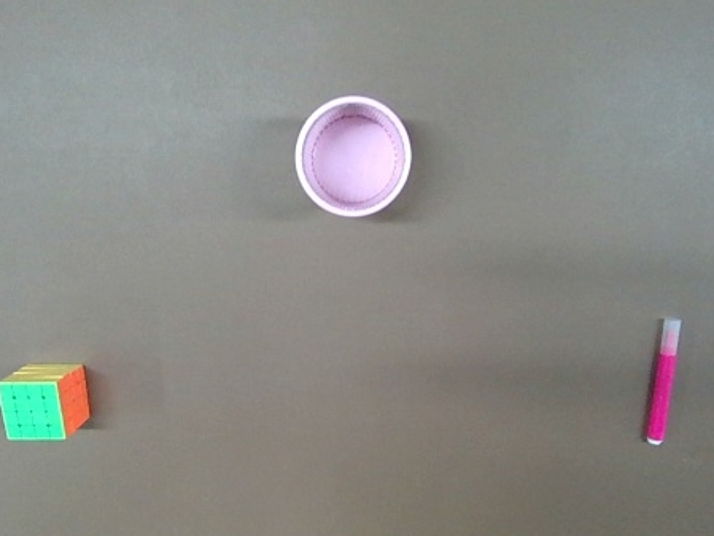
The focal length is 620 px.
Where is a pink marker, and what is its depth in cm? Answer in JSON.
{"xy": [671, 325], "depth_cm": 60.2}
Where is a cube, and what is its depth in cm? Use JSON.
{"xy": [42, 400], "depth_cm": 58.5}
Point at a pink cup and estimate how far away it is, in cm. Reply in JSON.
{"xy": [353, 150], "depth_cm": 55.4}
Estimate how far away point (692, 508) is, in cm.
66.3
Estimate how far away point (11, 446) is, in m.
0.665
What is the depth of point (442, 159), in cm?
56.6
